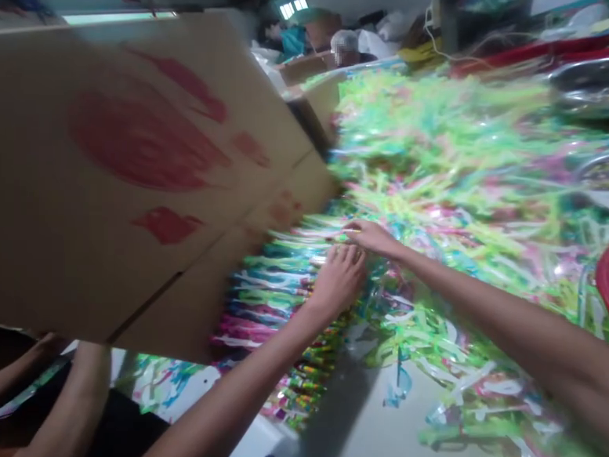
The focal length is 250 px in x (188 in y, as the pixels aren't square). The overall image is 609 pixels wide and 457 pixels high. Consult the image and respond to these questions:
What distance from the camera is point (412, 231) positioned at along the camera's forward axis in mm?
589

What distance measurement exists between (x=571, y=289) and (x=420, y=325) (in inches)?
9.72

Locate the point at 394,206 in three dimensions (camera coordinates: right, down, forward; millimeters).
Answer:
(255, -82, 658)

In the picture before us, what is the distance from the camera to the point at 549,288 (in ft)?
1.10

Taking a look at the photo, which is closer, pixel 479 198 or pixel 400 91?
pixel 479 198

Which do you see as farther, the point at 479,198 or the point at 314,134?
the point at 314,134

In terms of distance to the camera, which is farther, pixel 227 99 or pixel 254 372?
pixel 227 99

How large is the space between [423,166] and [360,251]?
458mm

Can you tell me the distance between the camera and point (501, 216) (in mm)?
477

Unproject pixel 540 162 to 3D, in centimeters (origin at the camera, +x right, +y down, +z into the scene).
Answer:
(56.7, -20.7, 49.1)

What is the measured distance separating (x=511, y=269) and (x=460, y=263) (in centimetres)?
8.6

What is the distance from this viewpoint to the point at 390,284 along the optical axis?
0.52m

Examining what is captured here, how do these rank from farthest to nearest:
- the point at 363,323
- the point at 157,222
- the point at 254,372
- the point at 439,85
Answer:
the point at 439,85
the point at 363,323
the point at 157,222
the point at 254,372

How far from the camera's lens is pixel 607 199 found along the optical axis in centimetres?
37.1

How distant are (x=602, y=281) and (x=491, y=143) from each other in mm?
536

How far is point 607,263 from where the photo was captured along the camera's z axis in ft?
0.96

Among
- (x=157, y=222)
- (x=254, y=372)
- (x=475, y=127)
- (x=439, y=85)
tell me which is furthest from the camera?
(x=439, y=85)

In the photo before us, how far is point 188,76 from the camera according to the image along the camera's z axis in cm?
44.2

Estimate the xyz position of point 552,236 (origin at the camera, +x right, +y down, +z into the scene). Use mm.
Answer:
(459, 24, 391)

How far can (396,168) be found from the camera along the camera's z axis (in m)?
0.75

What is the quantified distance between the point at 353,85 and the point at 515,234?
0.91 meters

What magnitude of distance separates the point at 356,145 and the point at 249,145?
1.279ft

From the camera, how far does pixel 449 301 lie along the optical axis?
288mm
